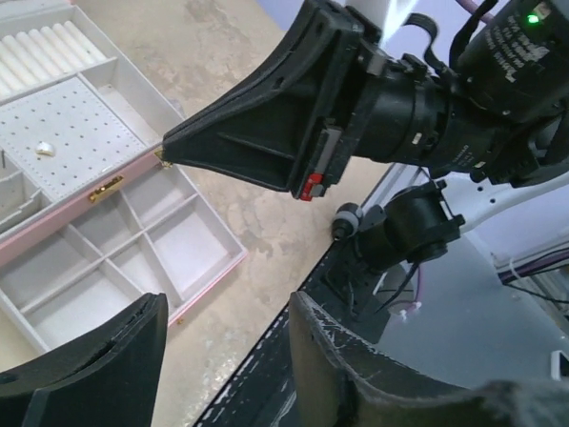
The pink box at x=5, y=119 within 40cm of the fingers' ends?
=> Yes
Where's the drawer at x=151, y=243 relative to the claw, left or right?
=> Left
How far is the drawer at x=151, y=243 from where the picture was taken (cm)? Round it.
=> Approximately 40cm
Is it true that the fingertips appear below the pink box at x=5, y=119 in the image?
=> Yes
